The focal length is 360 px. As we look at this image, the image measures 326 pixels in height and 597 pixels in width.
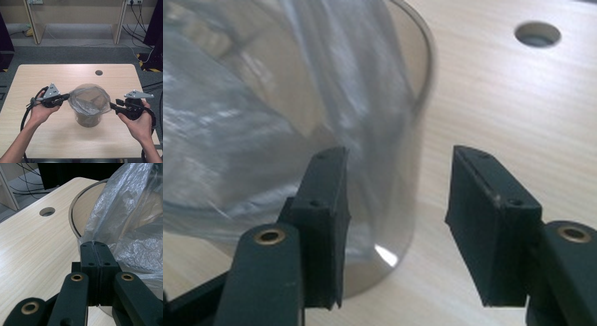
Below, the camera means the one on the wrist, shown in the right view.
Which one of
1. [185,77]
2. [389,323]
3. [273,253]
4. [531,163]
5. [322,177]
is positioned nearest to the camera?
[273,253]

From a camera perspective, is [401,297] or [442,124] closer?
[401,297]

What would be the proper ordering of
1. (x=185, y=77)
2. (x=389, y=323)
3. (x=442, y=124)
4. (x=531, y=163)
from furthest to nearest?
(x=442, y=124)
(x=531, y=163)
(x=389, y=323)
(x=185, y=77)

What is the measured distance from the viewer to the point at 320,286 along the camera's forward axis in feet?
0.247

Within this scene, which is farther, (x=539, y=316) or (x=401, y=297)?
(x=401, y=297)

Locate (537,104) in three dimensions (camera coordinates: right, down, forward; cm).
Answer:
(15.3, -5.7, 35.6)

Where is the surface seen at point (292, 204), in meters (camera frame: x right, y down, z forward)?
(-0.018, 0.008, 0.074)

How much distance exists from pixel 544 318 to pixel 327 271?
4.2cm

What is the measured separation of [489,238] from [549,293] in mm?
15

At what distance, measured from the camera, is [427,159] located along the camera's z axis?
33.0 cm

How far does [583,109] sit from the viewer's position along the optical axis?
0.349 metres

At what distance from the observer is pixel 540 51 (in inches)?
15.79

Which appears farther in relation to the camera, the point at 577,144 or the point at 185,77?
the point at 577,144

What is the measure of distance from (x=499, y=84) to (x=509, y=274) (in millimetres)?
331

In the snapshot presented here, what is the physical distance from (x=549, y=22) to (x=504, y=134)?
0.609 feet

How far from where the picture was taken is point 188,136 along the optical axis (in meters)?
0.161

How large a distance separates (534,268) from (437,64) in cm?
36.4

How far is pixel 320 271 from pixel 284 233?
0.49 inches

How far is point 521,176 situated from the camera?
0.312 metres

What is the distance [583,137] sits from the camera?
329 millimetres

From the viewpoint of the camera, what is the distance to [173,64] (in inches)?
6.56

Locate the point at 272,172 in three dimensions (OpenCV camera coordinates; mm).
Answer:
(-49, 4, 162)

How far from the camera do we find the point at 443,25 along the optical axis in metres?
0.442
